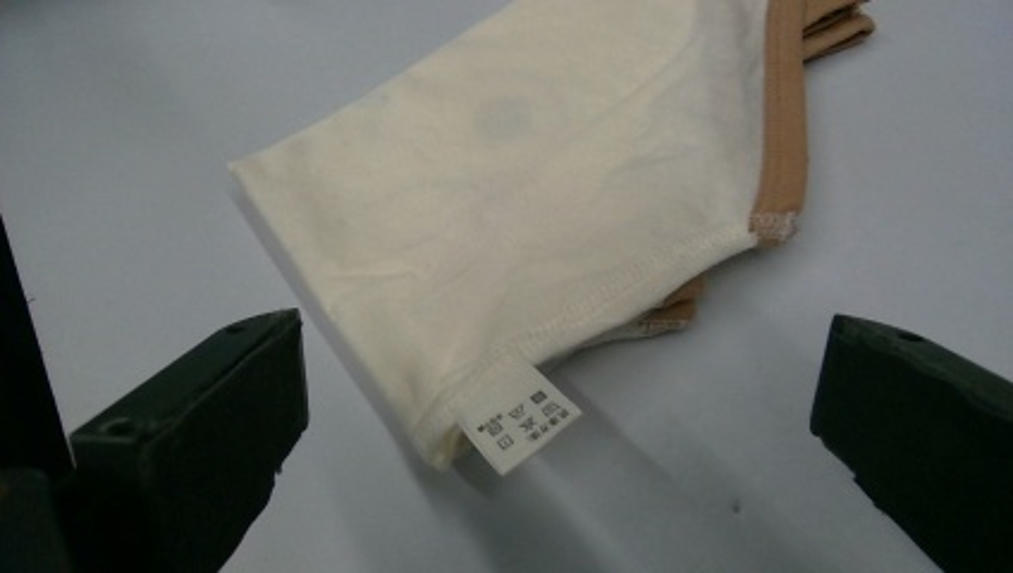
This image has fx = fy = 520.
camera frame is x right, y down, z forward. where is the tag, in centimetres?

0.2, 2.7, 9.9

